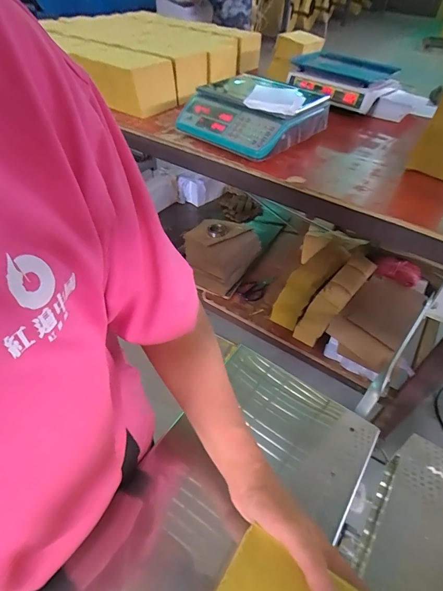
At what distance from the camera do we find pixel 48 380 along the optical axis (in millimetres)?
198

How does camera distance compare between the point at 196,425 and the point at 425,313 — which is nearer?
the point at 196,425

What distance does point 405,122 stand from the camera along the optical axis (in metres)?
1.140

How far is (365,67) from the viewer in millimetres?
1088

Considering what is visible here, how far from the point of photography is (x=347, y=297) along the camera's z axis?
949 mm

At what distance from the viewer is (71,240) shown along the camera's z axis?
0.201m

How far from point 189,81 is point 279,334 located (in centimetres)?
85.0

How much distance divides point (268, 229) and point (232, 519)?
1.259 meters

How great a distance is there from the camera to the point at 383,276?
40.98 inches

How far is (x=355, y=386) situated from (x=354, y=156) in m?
0.665

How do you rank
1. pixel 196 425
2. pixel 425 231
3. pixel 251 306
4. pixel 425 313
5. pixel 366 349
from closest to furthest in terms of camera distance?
pixel 196 425, pixel 425 313, pixel 425 231, pixel 366 349, pixel 251 306

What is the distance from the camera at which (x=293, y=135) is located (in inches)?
31.73

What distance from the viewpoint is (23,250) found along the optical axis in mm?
177

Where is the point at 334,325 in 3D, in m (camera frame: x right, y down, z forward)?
(0.320, 0.085, 0.930)

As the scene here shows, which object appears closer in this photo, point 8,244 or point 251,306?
point 8,244

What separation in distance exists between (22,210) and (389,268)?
3.680ft

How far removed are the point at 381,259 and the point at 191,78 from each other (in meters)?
0.836

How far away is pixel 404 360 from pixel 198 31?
1.373 meters

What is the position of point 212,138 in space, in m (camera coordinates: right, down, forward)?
(-0.023, -0.389, 0.814)

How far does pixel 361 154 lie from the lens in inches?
34.53

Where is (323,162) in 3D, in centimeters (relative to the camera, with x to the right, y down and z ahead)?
(25.3, -32.8, 81.4)

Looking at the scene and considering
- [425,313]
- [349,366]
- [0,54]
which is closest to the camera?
[0,54]

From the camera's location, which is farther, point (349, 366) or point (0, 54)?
point (349, 366)
